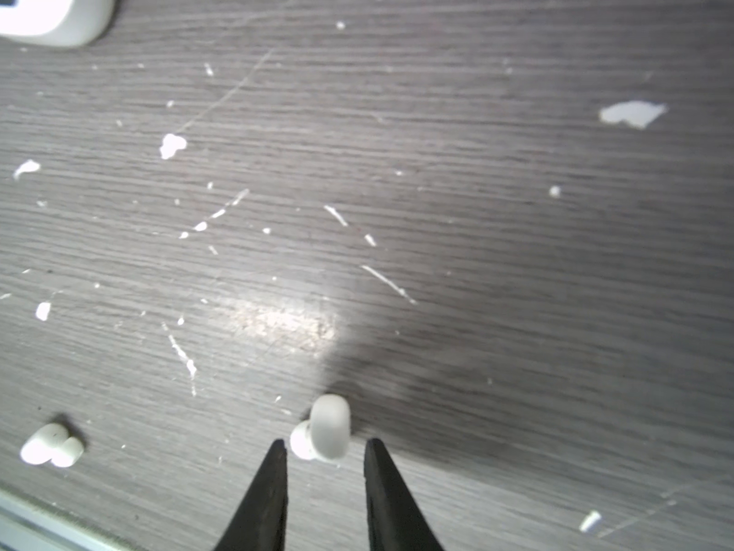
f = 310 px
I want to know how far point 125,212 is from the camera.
Approximately 112 millimetres.
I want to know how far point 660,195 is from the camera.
Approximately 89 millimetres.
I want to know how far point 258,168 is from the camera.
Approximately 101 millimetres.
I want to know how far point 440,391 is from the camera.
Approximately 108 millimetres.
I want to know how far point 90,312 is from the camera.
Approximately 124 millimetres.
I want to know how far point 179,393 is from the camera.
Approximately 125 millimetres.
